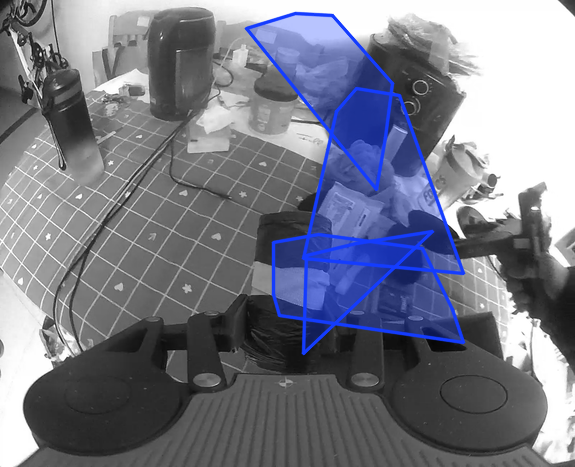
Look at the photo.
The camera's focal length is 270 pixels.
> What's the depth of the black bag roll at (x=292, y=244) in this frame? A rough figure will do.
roughly 130 millimetres
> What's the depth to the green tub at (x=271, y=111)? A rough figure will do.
roughly 497 millimetres
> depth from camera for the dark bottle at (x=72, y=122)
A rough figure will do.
roughly 284 millimetres
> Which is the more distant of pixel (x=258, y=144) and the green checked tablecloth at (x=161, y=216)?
pixel (x=258, y=144)
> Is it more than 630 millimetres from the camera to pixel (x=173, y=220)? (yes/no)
no
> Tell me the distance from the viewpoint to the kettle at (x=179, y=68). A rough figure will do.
roughly 429 millimetres
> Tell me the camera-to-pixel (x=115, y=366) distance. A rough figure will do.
roughly 56 millimetres
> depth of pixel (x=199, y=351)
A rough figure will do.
roughly 72 millimetres
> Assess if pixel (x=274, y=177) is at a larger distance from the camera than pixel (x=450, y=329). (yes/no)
yes
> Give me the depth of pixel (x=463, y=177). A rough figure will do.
roughly 418 millimetres
